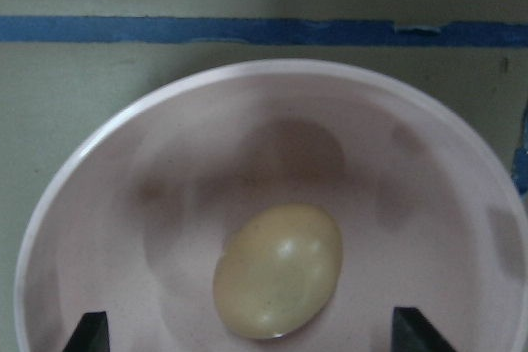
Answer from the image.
The estimated width of the egg is 4.7 centimeters.
The depth at the egg is 16.6 centimeters.
